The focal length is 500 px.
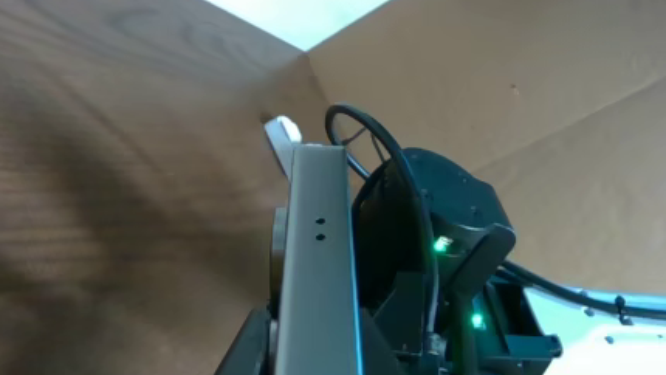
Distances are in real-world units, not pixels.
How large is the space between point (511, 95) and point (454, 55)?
0.145m

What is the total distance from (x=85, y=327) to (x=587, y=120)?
93.8 cm

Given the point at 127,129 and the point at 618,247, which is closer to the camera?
the point at 127,129

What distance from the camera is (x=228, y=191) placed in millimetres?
549

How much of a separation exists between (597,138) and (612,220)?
0.157m

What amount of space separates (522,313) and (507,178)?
30.28 inches

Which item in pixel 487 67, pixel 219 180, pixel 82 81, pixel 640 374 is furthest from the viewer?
pixel 487 67

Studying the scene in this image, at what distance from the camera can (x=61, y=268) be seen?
0.313 meters

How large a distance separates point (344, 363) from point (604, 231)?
1016 millimetres

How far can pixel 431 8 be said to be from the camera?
106.5 centimetres

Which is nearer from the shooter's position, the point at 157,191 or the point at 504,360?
the point at 504,360

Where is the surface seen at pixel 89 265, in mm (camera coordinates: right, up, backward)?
(-162, -52, -334)

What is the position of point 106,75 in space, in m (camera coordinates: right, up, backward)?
(-0.202, 0.100, -0.439)

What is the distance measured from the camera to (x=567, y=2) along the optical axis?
0.971 m

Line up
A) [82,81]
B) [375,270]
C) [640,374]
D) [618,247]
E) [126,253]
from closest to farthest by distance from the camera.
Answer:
[375,270], [640,374], [126,253], [82,81], [618,247]

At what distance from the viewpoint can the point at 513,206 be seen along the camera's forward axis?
100.3cm

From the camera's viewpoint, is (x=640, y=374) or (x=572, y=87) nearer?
(x=640, y=374)

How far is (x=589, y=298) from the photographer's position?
0.297 metres

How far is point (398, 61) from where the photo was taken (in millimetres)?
1085

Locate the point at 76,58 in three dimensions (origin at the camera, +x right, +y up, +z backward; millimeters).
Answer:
(-216, 109, -413)

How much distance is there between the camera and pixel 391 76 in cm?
109.1

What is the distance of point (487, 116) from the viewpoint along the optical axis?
102.3cm

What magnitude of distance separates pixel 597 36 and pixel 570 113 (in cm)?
15.7
